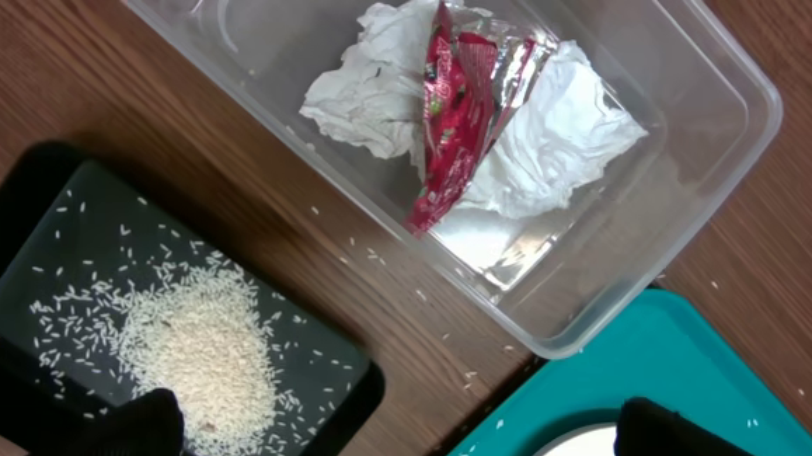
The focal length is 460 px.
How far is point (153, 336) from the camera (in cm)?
32.8
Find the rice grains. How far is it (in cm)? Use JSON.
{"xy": [205, 352], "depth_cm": 33.3}
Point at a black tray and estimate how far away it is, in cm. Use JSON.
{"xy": [35, 226], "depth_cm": 31.1}
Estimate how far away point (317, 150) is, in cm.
31.4
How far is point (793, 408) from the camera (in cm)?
38.6
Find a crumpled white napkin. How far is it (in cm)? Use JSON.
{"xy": [554, 141], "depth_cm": 30.9}
